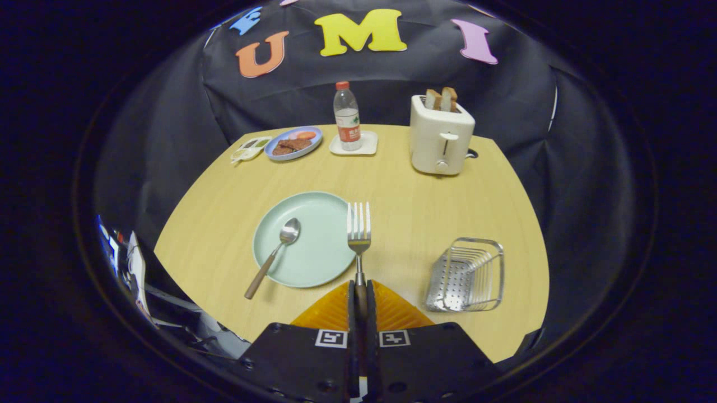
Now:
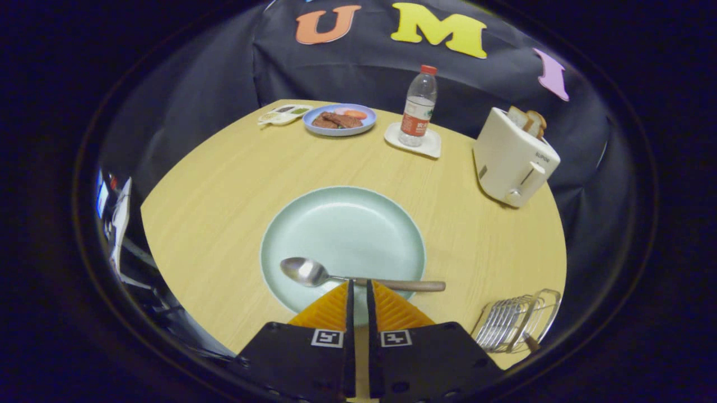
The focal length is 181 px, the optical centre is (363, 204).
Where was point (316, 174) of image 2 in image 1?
[282, 191]
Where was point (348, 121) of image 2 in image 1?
[299, 144]
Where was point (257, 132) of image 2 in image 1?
[232, 170]
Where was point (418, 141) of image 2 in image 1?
[358, 145]
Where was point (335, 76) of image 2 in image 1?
[283, 103]
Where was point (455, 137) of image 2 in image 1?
[393, 130]
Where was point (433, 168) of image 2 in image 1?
[371, 163]
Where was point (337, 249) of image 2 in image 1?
[302, 239]
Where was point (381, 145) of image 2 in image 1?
[328, 156]
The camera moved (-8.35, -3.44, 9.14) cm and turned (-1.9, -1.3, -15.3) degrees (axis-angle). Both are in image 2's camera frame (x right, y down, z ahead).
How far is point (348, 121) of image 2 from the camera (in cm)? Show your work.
In image 1: (299, 144)
Lens distortion: too large to triangulate
Estimated depth ≈ 40.3 cm
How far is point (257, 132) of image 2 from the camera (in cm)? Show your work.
In image 1: (232, 170)
Lens distortion: too large to triangulate
Estimated depth ≈ 42.0 cm
